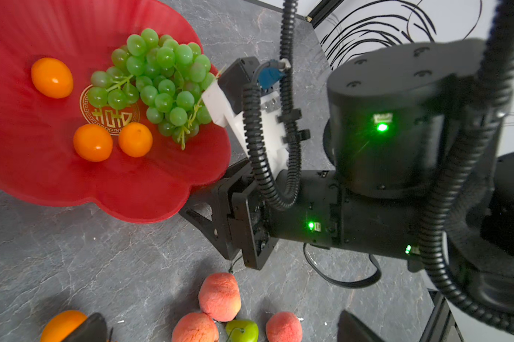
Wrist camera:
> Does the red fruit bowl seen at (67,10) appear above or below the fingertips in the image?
Above
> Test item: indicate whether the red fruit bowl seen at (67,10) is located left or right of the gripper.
Left
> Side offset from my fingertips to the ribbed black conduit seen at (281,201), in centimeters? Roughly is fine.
4 centimeters right
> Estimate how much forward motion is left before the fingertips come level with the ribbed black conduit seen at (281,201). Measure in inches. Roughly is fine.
About 3 inches
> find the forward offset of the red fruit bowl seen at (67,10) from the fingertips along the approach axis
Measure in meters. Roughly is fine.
About 0.24 meters
